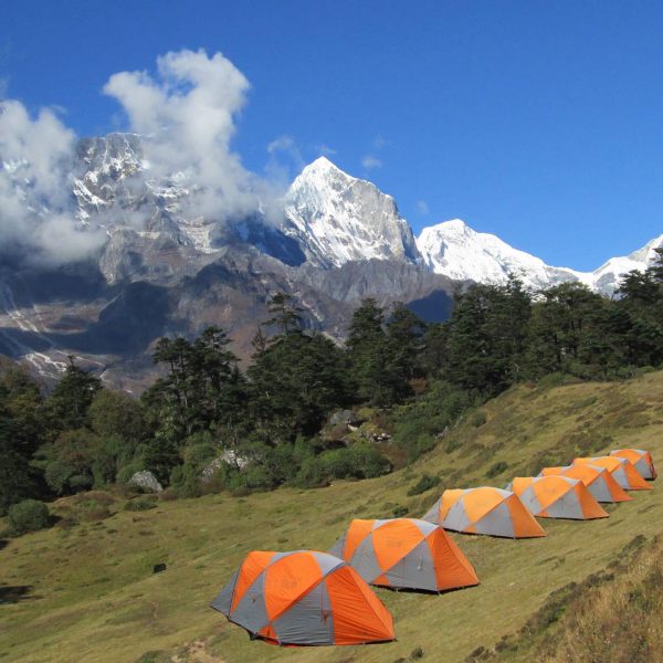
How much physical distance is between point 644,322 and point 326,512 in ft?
137

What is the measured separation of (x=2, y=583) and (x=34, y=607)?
7.01m

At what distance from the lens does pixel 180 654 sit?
57.8 ft

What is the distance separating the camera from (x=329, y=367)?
78.4 m

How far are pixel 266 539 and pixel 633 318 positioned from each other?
4847cm

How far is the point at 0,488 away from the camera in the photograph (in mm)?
58469

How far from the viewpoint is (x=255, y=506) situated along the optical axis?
5306cm

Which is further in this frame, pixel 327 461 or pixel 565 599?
pixel 327 461

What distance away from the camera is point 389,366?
76938 mm

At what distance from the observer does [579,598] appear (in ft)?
39.7

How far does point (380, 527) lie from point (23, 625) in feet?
59.4

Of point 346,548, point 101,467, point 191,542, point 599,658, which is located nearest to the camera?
point 599,658

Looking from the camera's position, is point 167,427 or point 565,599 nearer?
point 565,599

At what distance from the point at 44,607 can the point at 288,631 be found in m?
20.6

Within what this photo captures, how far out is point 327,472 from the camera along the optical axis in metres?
59.1

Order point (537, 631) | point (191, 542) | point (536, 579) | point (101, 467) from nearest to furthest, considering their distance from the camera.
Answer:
point (537, 631) → point (536, 579) → point (191, 542) → point (101, 467)

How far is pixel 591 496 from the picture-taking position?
2431cm

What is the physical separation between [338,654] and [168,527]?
3605cm

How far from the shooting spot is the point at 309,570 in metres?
18.0

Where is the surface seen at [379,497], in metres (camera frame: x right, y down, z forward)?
(3.27, 11.31, 41.88)

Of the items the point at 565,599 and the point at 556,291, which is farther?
the point at 556,291

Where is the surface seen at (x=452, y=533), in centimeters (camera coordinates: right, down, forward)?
(494, 823, 2511)

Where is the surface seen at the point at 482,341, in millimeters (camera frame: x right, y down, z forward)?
(17642, 1228, 72000)
